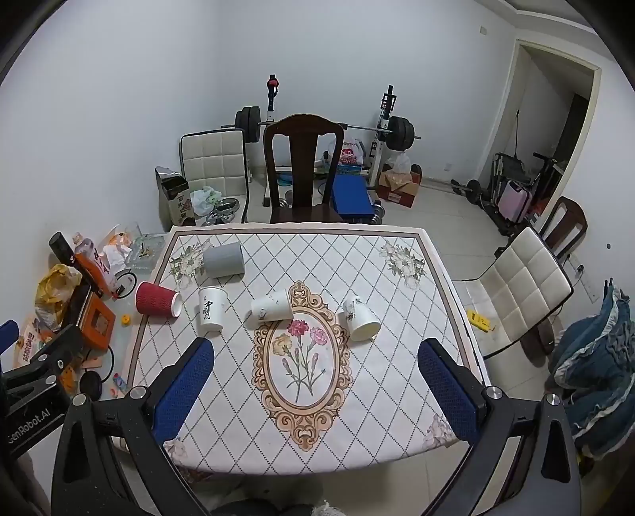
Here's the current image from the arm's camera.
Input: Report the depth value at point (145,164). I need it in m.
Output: 0.871 m.
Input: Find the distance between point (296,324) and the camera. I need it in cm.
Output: 57.5 cm.
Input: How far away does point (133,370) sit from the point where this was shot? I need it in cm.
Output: 44.0 cm.
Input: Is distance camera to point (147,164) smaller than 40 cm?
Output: No.
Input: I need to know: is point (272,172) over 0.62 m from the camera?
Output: Yes.
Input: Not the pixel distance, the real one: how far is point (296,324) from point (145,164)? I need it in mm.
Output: 1029 mm.
